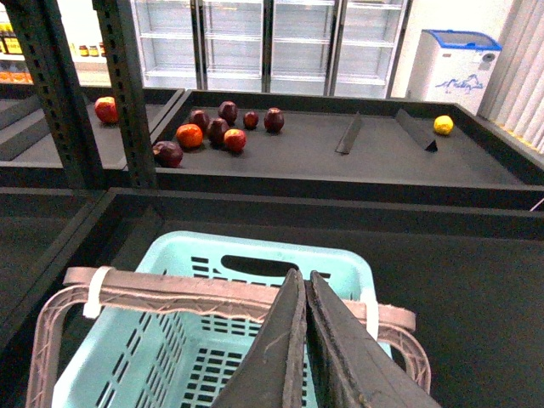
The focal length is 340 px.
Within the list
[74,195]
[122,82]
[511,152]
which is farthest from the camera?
[511,152]

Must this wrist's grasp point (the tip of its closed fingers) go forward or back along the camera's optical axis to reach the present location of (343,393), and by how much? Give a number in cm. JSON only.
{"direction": "back", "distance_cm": 3.8}

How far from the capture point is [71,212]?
79.7 cm

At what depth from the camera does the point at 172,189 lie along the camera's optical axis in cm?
88.4

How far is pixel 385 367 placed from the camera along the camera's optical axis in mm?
63

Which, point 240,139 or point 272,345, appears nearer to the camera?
point 272,345

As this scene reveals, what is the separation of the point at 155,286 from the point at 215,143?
998 mm

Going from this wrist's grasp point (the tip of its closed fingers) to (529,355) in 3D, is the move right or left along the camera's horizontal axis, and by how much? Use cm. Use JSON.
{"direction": "right", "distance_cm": 40.7}

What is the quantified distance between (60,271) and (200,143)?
0.687 m

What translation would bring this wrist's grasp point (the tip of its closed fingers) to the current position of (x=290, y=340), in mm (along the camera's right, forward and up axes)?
(-5, -32, -6)

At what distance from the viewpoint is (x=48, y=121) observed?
2.318ft

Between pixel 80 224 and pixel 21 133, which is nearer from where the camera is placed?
pixel 80 224

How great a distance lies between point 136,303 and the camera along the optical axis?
0.809 feet

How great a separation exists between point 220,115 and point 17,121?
0.808m

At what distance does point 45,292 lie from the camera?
1.732ft

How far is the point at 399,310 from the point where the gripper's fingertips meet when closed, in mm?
171

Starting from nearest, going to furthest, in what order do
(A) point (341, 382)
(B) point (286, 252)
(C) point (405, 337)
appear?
1. (A) point (341, 382)
2. (C) point (405, 337)
3. (B) point (286, 252)

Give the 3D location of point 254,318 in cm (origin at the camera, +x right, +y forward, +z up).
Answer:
(-1.2, 23.9, -7.8)

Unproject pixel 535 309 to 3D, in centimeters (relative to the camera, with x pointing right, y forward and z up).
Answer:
(49.0, 62.4, -18.9)

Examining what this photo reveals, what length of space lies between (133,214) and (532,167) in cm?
115.4

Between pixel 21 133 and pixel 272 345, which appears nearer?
pixel 272 345

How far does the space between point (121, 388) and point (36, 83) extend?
0.617m

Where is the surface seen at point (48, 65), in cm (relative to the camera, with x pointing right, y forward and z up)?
(-42.9, 64.6, 27.5)

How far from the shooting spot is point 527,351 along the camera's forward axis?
0.549 metres

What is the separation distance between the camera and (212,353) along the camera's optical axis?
1.716 ft

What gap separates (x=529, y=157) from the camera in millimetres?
1052

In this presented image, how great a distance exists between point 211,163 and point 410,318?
3.024ft
